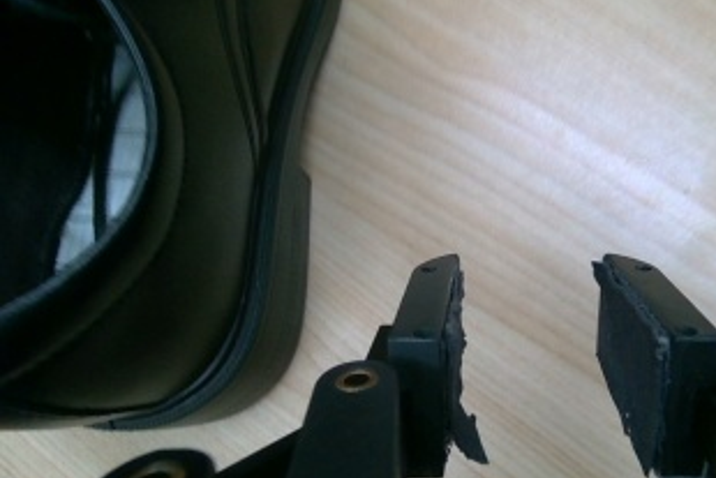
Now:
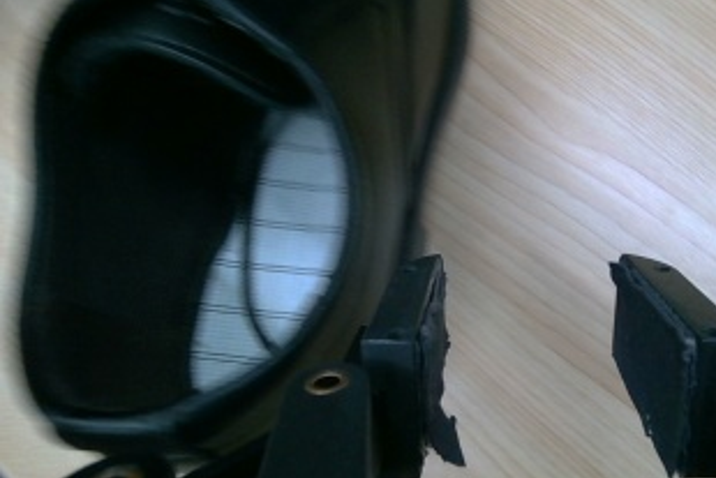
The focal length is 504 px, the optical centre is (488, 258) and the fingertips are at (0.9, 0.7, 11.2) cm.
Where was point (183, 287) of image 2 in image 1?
[31, 245]
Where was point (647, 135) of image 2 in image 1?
[533, 58]
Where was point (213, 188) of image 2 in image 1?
[54, 135]
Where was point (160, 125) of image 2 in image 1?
out of view
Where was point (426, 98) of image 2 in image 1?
[283, 42]
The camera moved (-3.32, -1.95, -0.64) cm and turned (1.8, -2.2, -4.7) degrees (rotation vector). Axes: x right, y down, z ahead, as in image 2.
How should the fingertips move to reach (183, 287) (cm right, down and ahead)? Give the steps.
Same point in image 1: (31, 245)
Lens distortion: small
Without the rotation = (31, 245) rotated by (-1.8, 2.2, 4.7) degrees = (68, 226)
Parallax in x = 68 - 183 = -115 px
Pixels from centre = 68 - 488 = -420 px
Depth = (focal length * move right - pixels from centre * move ahead) / parallax = (504 * (-3.32) - (-420) * (-0.64)) / (-115) = (-1673.28 - 268.8) / (-115) = -1942.08 / (-115) = 16.9 cm
Right of the camera = (x - centre x) * depth / focal length = (183 - 488) * 16.9 / 504 = -10.2 cm
Down from the camera = (y - centre y) * depth / focal length = (287 - 258) * 16.9 / 504 = 1.0 cm
Offset = (right, down, depth) - fingertips = (-10.2, 1.0, 16.9) - (0.9, 0.7, 11.2) = (-11.1, 0.3, 5.7) cm
Between the fingers? no
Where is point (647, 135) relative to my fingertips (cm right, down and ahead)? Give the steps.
Same point in image 1: (533, 58)
Lens distortion: small
Without the rotation = (533, 58) rotated by (-1.8, 2.2, 4.7) degrees = (567, 80)
Parallax in x = 567 - 647 = -80 px
Pixels from centre = 567 - 488 = 79 px
Depth = (focal length * move right - pixels from centre * move ahead) / parallax = (504 * (-3.32) - 79 * (-0.64)) / (-80) = (-1673.28 - (-50.56)) / (-80) = -1622.72 / (-80) = 20.3 cm
Right of the camera = (x - centre x) * depth / focal length = (647 - 488) * 20.3 / 504 = 6.4 cm
Down from the camera = (y - centre y) * depth / focal length = (135 - 258) * 20.3 / 504 = -5.0 cm
Offset = (right, down, depth) - fingertips = (6.4, -5.0, 20.3) - (0.9, 0.7, 11.2) = (5.5, -5.7, 9.1) cm
Between the fingers? no
